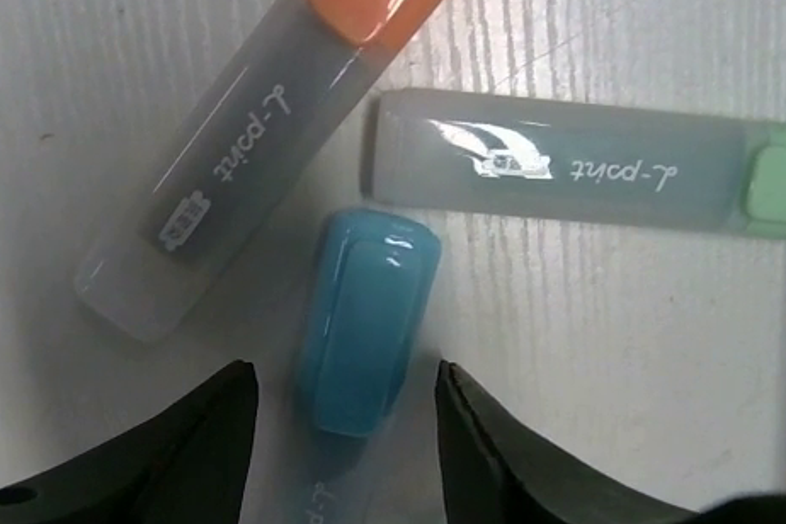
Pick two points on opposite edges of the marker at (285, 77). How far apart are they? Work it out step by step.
True size ≈ 2.3 cm
Opposite edges: (245, 45), (339, 121)
Apparent size = √((339 - 245)² + (121 - 45)²) = 121 px
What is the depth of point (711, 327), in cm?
15.3
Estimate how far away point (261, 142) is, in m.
0.13
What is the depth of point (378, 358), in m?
0.14
